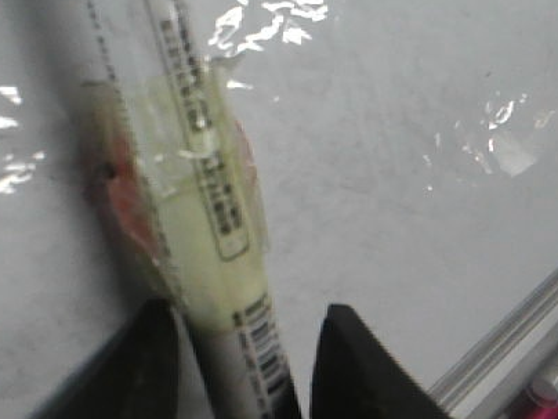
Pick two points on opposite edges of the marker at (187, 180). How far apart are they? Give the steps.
Real size ~ 2.3 cm
Edges: (112, 203), (243, 164)
Size in the image = sqrt((243 - 112)**2 + (203 - 164)**2) = 137 px
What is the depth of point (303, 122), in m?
0.152
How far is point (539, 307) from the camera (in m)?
0.213
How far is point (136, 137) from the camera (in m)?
0.103
